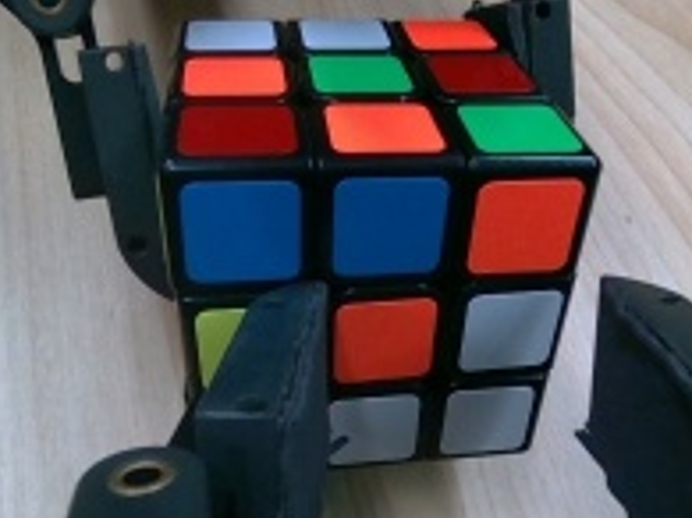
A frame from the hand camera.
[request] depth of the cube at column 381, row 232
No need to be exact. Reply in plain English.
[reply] Around 9cm.
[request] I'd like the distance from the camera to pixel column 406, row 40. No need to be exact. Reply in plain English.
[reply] I'd say 11cm.
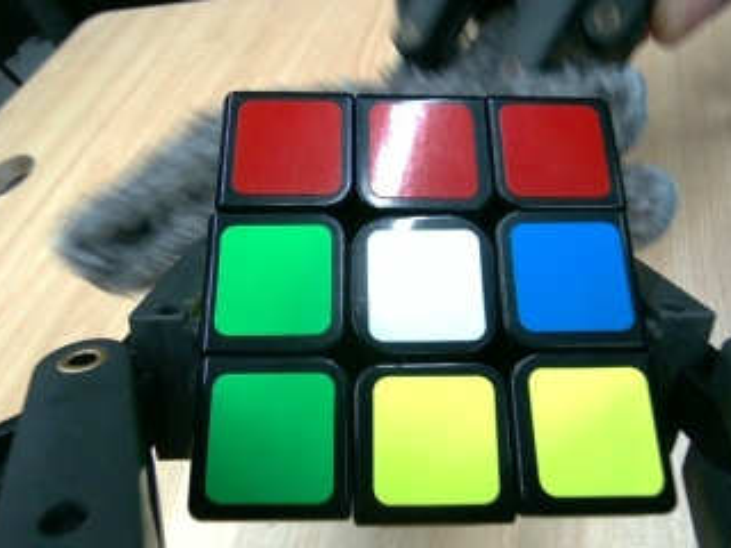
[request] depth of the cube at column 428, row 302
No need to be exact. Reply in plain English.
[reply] Around 7cm.
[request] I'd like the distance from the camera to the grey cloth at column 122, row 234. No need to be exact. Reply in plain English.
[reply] I'd say 11cm.
